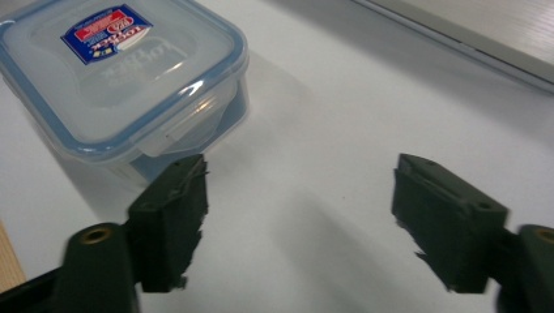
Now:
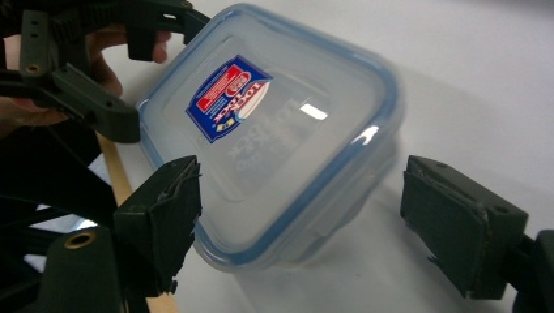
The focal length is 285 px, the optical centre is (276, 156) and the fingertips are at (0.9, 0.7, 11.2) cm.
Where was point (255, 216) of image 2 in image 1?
[119, 117]
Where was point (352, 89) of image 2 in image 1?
[212, 42]
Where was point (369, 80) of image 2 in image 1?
[225, 40]
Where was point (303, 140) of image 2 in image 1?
[170, 69]
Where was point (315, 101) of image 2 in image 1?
[184, 46]
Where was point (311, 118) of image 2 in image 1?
[179, 55]
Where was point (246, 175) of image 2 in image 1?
[115, 89]
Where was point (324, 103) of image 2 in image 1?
[190, 48]
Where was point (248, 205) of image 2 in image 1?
[114, 109]
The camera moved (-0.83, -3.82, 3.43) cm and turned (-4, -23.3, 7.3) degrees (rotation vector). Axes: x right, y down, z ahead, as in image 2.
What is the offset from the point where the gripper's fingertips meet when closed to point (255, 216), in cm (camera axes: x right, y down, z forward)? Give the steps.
In image 1: (119, 117)
Lens distortion: small
With the camera's turn undone = (119, 117) rotated by (4, 23.3, -7.3) degrees = (243, 114)
Shift in y = 114 - 216 = -102 px
Pixels from centre = 114 - 156 = -42 px
Depth = (focal length × move down - pixels from centre × move ahead) / shift = (285 × (-3.82) - (-42) × 3.43) / (-102) = (-1088.7 - (-144.06)) / (-102) = -944.64 / (-102) = 9.3 cm
Right of the camera = (x - centre x) × depth / focal length = (255 - 276) × 9.3 / 285 = -0.7 cm
Down from the camera = (y - centre y) × depth / focal length = (216 - 156) × 9.3 / 285 = 2.0 cm
Offset = (right, down, depth) - fingertips = (-0.7, 2.0, 9.3) - (0.9, 0.7, 11.2) = (-1.6, 1.3, -1.9) cm
Between the fingers? yes
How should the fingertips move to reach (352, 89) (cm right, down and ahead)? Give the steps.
In image 1: (212, 42)
Lens distortion: small
With the camera's turn undone = (212, 42) rotated by (4, 23.3, -7.3) degrees = (314, 22)
Shift in y = 22 - 89 = -67 px
Pixels from centre = 22 - 156 = -134 px
Depth = (focal length × move down - pixels from centre × move ahead) / shift = (285 × (-3.82) - (-134) × 3.43) / (-67) = (-1088.7 - (-459.62)) / (-67) = -629.08 / (-67) = 9.4 cm
Right of the camera = (x - centre x) × depth / focal length = (352 - 276) × 9.4 / 285 = 2.5 cm
Down from the camera = (y - centre y) × depth / focal length = (89 - 156) × 9.4 / 285 = -2.2 cm
Offset = (right, down, depth) - fingertips = (2.5, -2.2, 9.4) - (0.9, 0.7, 11.2) = (1.6, -2.9, -1.8) cm
Between the fingers? no
